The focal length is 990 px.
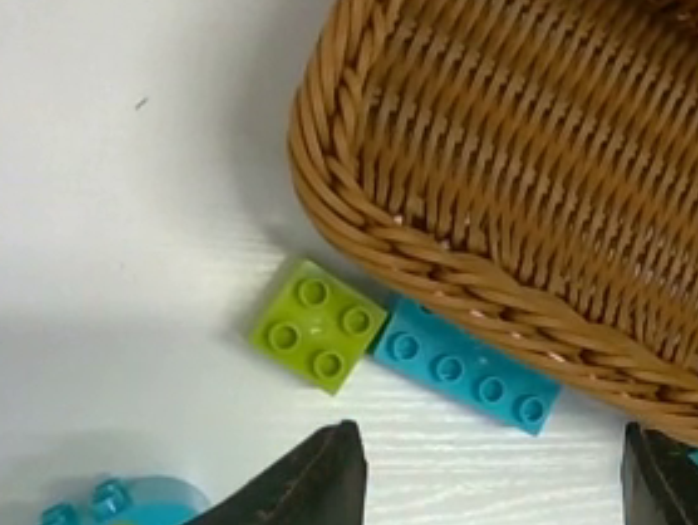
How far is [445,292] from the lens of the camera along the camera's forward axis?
271mm

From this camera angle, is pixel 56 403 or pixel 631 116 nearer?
pixel 56 403

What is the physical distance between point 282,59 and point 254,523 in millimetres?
233

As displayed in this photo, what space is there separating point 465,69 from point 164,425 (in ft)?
0.483

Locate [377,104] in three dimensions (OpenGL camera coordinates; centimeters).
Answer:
(1.0, 4.9, -31.5)

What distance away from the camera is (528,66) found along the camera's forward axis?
0.326 m

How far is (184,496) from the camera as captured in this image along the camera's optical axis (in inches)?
12.03

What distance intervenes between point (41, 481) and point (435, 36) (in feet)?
0.597

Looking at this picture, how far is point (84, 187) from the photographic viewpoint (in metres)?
0.311

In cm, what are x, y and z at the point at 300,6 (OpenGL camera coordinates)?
(-1.4, 8.0, -32.0)

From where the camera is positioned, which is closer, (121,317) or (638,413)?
(638,413)

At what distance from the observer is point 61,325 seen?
0.311m

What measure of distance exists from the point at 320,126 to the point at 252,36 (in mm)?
69

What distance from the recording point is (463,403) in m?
0.335

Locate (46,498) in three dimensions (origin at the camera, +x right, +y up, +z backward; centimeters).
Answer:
(-8.9, -7.1, -31.2)

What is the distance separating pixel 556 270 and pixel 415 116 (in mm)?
70

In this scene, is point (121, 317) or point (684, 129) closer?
point (121, 317)

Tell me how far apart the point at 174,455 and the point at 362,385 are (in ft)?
0.205

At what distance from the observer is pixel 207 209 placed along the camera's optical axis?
317 mm

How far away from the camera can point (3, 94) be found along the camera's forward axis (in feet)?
1.005

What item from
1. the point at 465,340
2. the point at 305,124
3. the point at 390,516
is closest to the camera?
the point at 305,124

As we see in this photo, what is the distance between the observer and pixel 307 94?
0.261 m

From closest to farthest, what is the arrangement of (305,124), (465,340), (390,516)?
(305,124) < (465,340) < (390,516)
